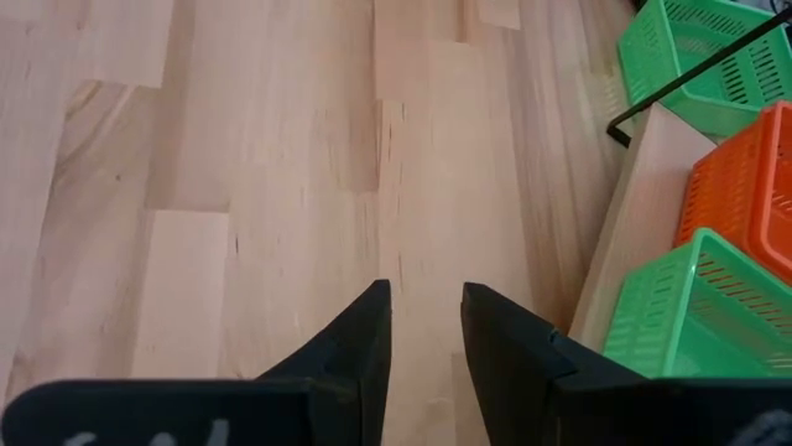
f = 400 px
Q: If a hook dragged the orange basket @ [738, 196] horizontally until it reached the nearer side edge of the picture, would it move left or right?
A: Right
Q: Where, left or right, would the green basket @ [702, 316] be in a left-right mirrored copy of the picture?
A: Left
